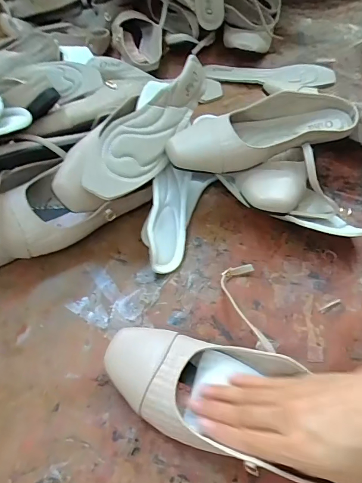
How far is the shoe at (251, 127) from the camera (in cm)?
46.4
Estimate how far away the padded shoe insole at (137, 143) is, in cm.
45.9
